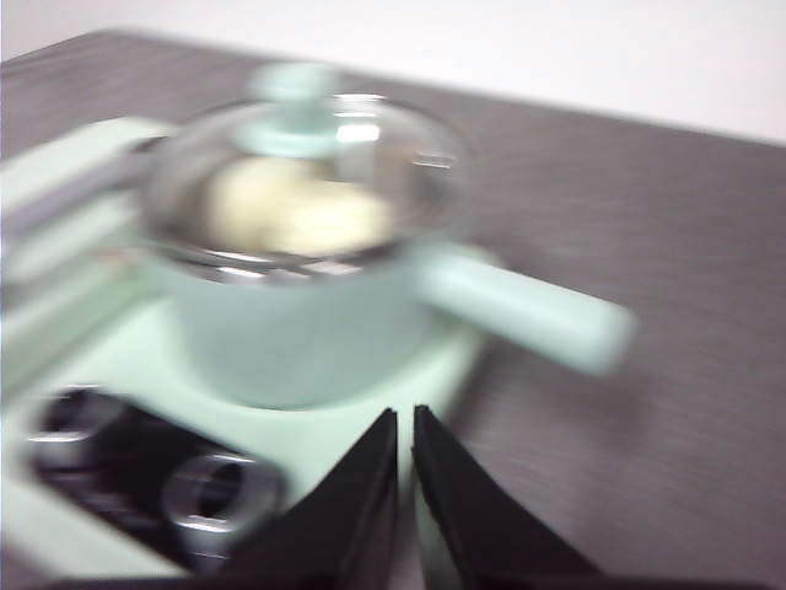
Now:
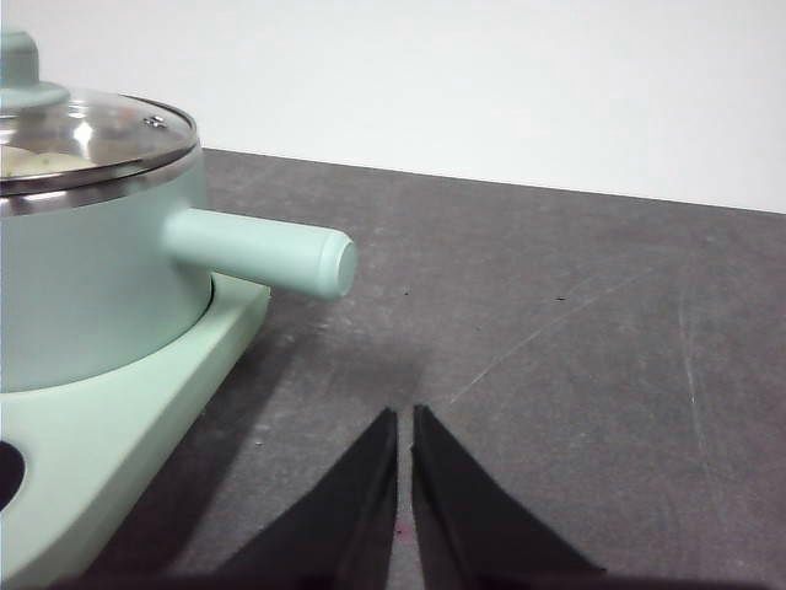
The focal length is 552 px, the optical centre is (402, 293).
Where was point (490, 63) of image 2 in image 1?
out of view
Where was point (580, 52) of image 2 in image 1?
out of view
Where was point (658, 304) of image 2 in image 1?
out of view
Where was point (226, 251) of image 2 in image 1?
[490, 311]
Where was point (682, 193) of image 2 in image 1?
out of view
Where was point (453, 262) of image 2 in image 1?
[693, 258]
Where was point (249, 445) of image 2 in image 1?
hidden
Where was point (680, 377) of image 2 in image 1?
out of view
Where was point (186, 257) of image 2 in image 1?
[447, 306]
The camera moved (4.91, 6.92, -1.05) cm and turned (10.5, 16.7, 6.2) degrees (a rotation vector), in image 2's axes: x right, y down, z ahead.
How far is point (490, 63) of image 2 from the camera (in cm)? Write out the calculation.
Match in image 1: out of view, so can't triangulate
Estimated depth ≈ 65.0 cm
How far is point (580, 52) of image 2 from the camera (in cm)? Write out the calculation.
Match in image 1: out of view, so can't triangulate
Estimated depth ≈ 63.1 cm
